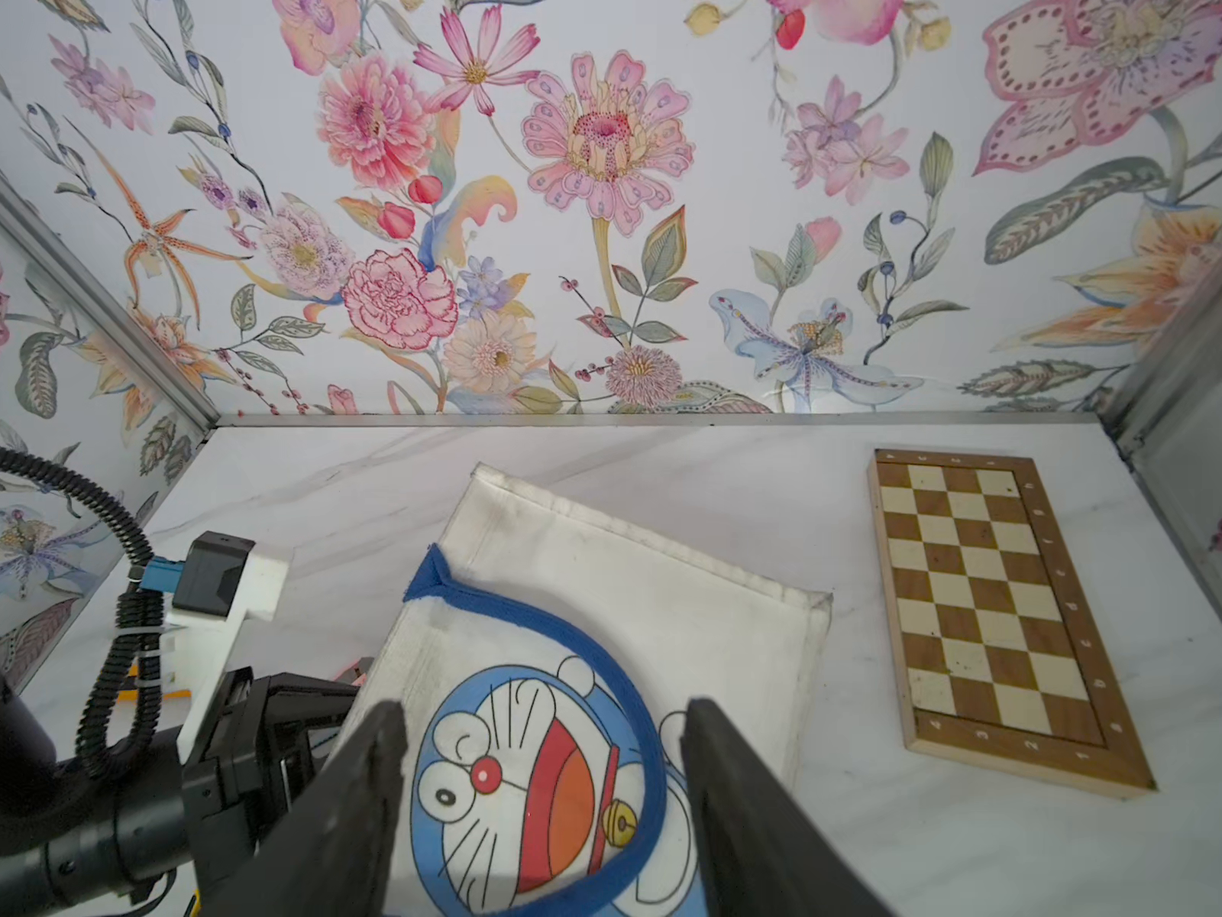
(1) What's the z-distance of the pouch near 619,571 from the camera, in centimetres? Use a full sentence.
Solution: The distance from the camera to the pouch near 619,571 is 27.6 centimetres.
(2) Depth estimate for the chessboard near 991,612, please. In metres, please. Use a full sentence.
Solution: The camera is separated from the chessboard near 991,612 by 0.386 metres.
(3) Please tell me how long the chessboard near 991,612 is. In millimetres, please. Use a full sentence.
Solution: In real life, the chessboard near 991,612 is about 242 millimetres long.
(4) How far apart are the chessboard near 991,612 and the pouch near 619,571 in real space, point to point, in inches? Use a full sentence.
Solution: The real-world distance between the chessboard near 991,612 and the pouch near 619,571 is approximately 12.7 inches.
